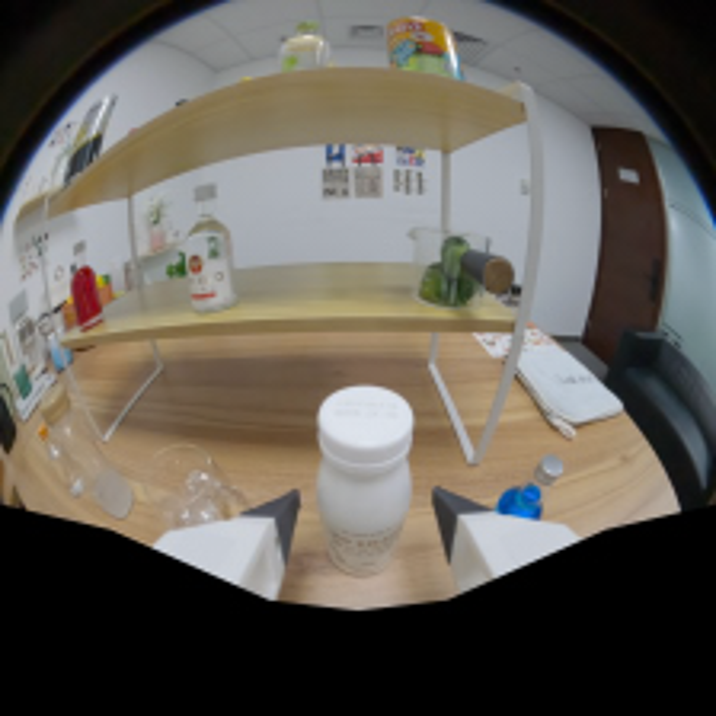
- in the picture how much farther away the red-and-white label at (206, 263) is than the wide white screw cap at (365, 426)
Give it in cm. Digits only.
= 7.1
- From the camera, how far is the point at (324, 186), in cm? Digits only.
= 164.6
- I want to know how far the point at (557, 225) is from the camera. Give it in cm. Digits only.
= 172.7
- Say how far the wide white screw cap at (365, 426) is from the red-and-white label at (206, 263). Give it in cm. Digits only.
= 16.0
